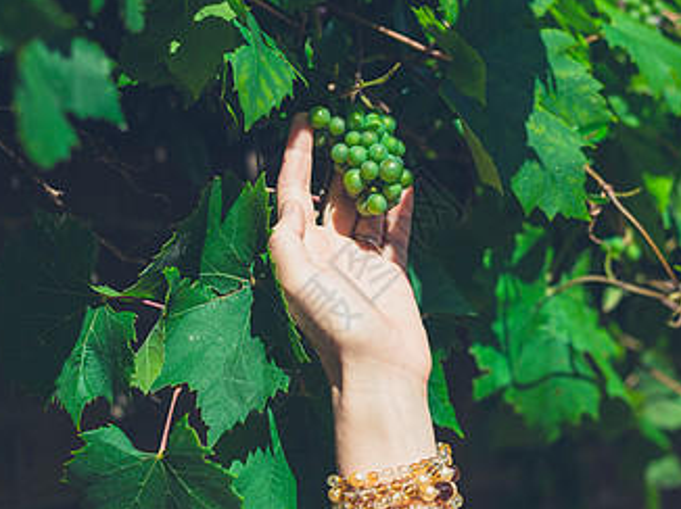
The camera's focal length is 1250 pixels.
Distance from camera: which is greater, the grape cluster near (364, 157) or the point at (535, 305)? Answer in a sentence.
The point at (535, 305) is farther.
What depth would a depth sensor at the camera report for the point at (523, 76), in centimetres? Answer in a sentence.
It's 66.0 centimeters away.
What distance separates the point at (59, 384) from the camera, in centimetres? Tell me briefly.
Around 62.1 centimeters.
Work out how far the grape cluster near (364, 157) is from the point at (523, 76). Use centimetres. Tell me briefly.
10.1 centimeters or so.
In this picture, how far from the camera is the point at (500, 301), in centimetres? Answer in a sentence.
Its depth is about 78.7 centimeters.
